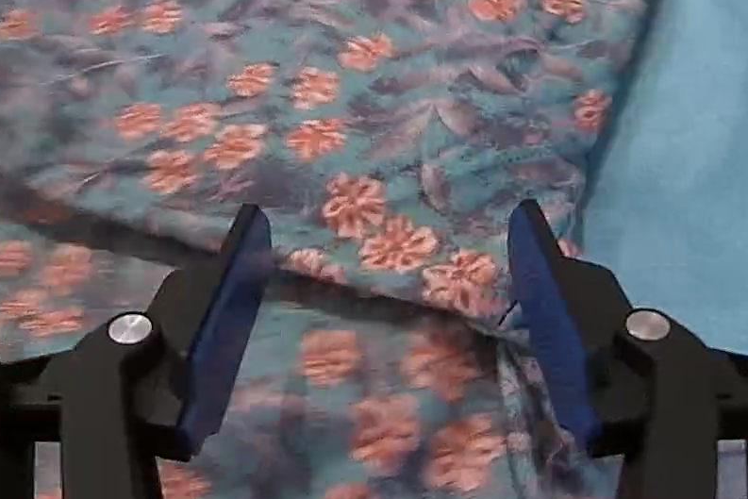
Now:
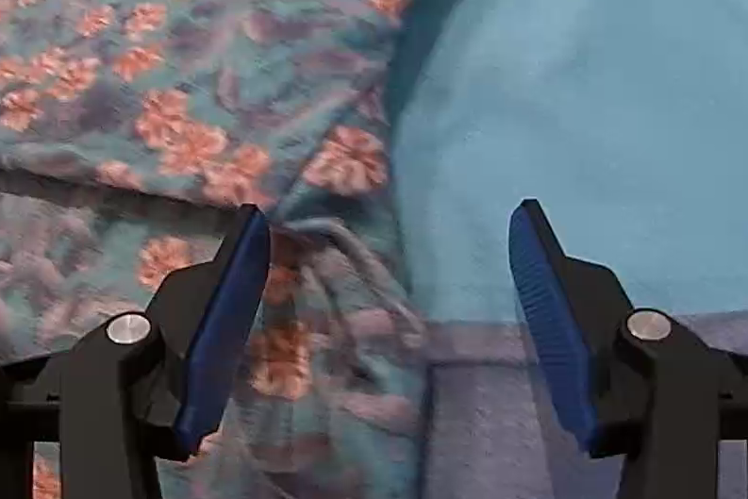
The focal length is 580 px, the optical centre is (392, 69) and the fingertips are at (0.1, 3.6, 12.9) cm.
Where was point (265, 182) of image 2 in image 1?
[493, 291]
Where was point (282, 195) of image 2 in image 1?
[510, 305]
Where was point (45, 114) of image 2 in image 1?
[201, 180]
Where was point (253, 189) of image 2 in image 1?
[480, 295]
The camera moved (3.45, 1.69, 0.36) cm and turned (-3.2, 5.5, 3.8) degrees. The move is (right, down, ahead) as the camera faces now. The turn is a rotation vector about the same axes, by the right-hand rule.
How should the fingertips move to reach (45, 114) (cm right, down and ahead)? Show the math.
Match in image 1: (201, 180)
Lens distortion: too large to triangulate
Estimated depth ≈ 18.5 cm
Right of the camera ≈ -12.7 cm
Down from the camera ≈ 1.7 cm
From the fingertips = (right, down, depth) − fingertips = (-12.7, 1.7, 18.5) − (0.1, 3.6, 12.9) = (-12.8, -1.9, 5.6) cm
Between the fingers? no
